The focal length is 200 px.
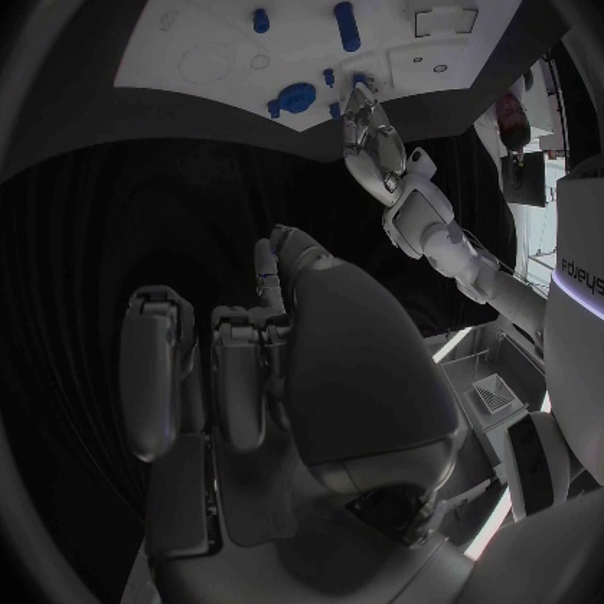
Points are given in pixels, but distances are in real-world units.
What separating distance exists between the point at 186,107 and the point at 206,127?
0.080 meters

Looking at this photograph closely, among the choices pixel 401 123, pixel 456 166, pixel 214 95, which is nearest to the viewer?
pixel 214 95

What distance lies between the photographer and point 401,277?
112.5 centimetres

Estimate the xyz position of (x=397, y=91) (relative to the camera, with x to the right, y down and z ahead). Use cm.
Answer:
(17.1, -30.5, 24.0)

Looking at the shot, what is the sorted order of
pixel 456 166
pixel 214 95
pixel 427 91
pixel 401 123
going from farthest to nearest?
pixel 456 166 → pixel 401 123 → pixel 427 91 → pixel 214 95

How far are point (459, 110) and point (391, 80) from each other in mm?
280

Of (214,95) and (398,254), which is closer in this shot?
(214,95)

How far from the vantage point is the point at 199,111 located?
0.209 m

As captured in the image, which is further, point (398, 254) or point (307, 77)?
point (398, 254)

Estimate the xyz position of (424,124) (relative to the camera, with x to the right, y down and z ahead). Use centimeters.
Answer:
(36.8, -42.5, 41.0)

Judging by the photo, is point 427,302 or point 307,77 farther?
point 427,302

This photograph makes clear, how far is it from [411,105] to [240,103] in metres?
0.369

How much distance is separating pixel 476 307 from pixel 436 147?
101.3 cm

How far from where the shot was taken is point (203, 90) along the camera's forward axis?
6.60 inches

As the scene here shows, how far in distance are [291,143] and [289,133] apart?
3.16 inches

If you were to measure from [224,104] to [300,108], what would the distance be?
122 mm

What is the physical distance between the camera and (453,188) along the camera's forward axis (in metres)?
1.029

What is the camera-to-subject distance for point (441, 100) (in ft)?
0.840

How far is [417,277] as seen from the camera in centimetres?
111.1

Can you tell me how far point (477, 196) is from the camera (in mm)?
1008

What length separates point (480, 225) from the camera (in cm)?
107.2

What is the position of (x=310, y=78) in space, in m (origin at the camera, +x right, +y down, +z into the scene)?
(0.009, -0.258, 0.205)

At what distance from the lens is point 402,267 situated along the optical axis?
1101mm
